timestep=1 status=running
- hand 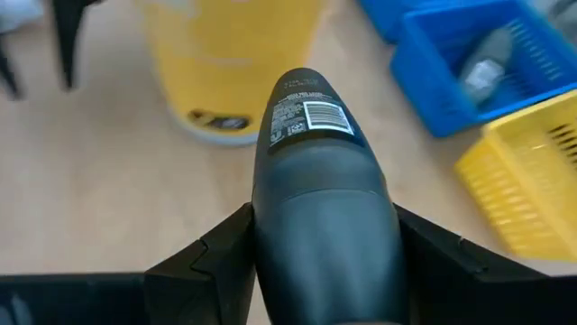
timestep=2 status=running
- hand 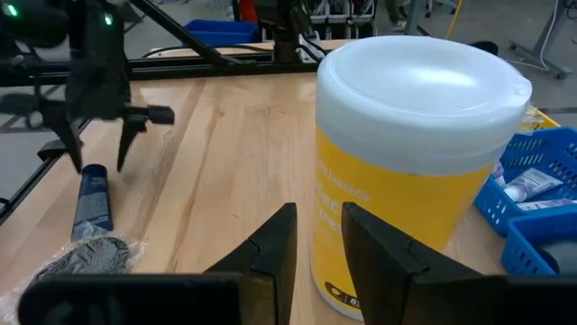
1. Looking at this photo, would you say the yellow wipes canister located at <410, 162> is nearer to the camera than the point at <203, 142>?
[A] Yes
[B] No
A
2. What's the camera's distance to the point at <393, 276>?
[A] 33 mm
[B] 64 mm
B
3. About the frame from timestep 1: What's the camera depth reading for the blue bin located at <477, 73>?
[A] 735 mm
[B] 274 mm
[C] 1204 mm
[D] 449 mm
B
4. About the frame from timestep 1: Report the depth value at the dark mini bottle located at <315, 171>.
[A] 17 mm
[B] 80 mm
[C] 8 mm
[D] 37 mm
B
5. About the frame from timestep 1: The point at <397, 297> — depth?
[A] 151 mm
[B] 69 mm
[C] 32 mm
B
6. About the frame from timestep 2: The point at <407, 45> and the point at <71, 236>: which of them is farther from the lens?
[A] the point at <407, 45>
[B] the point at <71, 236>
B
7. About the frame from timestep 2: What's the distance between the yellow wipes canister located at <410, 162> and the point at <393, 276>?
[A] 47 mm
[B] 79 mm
B
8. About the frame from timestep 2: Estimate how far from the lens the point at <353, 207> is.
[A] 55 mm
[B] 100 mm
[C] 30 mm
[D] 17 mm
B
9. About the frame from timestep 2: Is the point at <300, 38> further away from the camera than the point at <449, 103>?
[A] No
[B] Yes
B
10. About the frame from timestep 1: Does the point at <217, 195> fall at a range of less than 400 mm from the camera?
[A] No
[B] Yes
B
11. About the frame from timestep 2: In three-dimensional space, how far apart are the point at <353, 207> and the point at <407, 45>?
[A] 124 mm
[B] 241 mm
A
